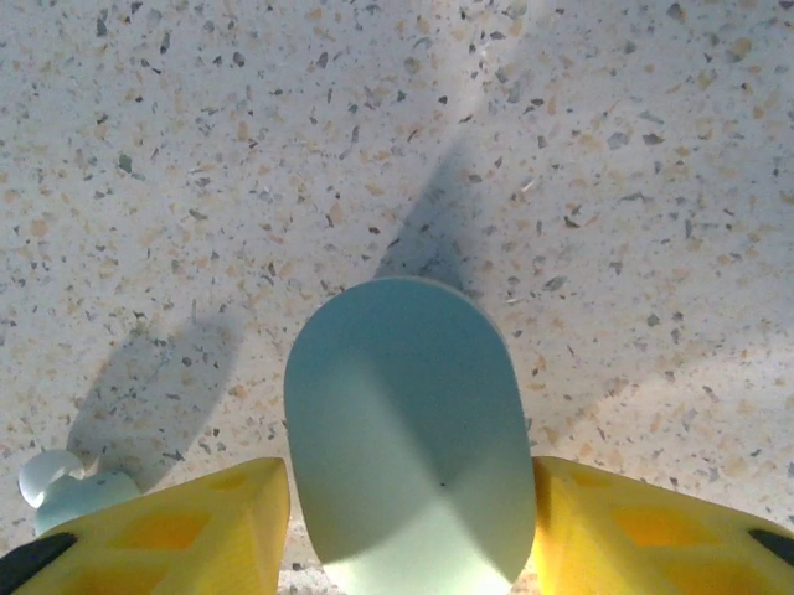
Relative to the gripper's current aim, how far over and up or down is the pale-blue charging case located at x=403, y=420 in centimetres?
0 cm left; 3 cm up.
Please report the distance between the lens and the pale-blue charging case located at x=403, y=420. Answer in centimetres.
7 cm.
